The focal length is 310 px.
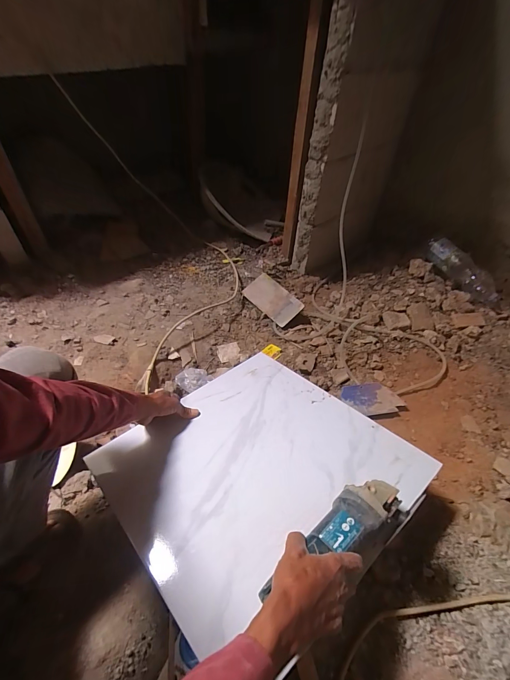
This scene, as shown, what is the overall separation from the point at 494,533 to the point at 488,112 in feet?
4.252

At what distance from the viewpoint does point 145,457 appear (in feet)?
1.956

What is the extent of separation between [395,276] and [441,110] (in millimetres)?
561

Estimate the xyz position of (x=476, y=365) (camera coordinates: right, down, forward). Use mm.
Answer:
(671, 95, 976)

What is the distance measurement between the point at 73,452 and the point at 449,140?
157.4 centimetres

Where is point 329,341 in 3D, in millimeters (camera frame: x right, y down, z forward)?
(241, 23, 1047)

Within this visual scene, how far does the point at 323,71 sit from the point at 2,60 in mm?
926

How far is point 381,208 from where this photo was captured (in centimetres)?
142.6

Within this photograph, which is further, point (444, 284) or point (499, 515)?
point (444, 284)

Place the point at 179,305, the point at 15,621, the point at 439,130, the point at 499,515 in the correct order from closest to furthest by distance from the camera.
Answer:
the point at 15,621 → the point at 499,515 → the point at 179,305 → the point at 439,130

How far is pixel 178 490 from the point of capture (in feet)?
1.736

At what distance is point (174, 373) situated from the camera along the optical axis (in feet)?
2.954

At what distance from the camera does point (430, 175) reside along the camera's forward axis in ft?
4.365

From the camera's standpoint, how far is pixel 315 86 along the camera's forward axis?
3.519 feet

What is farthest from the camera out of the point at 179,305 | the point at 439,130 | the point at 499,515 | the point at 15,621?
the point at 439,130

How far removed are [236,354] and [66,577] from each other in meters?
0.677

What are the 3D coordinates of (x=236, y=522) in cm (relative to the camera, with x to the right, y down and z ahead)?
(-3.1, 31.0, 47.6)

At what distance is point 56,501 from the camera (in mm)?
604

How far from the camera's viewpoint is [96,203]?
1522 millimetres

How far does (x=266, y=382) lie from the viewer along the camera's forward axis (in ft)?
2.508

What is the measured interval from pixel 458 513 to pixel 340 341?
57.1 centimetres

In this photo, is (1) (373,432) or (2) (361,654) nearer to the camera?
(2) (361,654)
